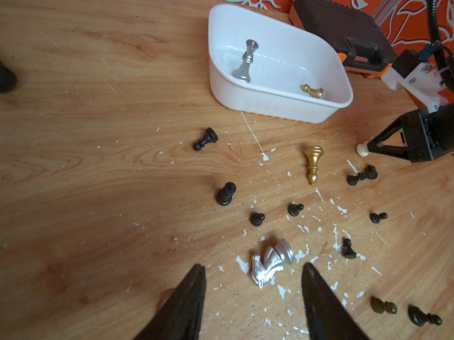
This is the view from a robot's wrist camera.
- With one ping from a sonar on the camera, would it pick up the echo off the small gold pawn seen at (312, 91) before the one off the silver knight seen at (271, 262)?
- no
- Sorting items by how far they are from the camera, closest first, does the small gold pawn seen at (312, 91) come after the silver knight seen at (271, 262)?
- yes
